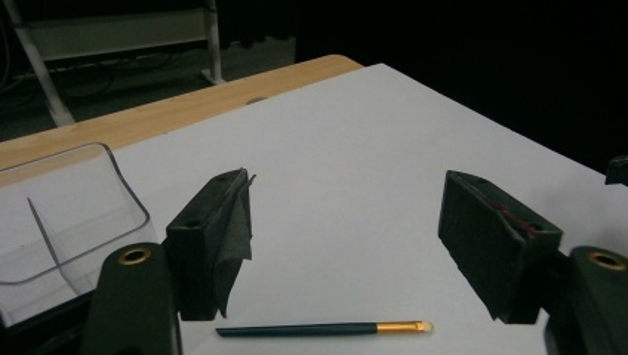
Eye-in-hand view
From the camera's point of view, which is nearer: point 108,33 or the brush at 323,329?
The brush at 323,329.

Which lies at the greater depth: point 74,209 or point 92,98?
Point 92,98.

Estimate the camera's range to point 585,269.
6.0 centimeters.

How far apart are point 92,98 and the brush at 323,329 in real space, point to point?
179.8 centimeters.

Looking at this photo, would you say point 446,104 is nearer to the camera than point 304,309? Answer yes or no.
No.

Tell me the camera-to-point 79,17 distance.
131.6 centimeters.

